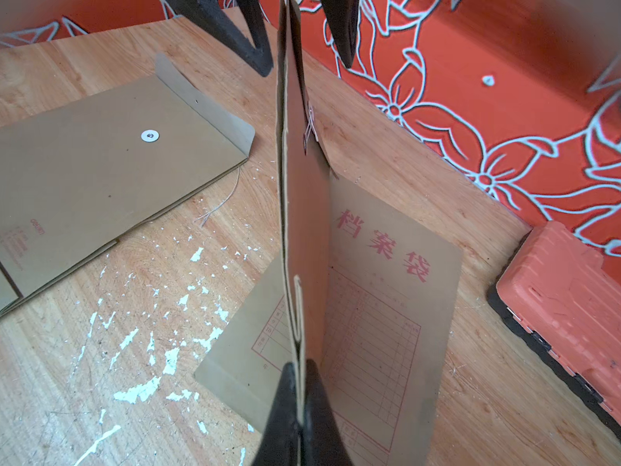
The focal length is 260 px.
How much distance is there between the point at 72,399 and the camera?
0.227 metres

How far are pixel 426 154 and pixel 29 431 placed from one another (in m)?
0.644

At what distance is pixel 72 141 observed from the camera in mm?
344

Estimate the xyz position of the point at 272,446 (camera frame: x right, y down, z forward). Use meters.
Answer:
(-0.009, 0.046, 0.061)

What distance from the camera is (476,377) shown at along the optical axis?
334 millimetres

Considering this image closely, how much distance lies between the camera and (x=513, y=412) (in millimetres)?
326

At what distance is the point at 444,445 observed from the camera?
28.9 cm

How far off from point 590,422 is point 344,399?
1.057ft

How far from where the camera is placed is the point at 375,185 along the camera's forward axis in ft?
1.486

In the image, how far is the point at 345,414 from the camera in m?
0.276

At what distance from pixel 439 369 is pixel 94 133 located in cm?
54.8

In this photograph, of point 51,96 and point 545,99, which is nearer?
point 51,96

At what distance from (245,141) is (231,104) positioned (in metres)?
0.118

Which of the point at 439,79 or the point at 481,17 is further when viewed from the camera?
the point at 439,79

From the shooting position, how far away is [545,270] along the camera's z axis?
37.5 cm

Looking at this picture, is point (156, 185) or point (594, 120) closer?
point (156, 185)

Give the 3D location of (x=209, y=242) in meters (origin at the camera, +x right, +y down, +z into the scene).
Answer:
(-0.131, 0.011, 0.329)
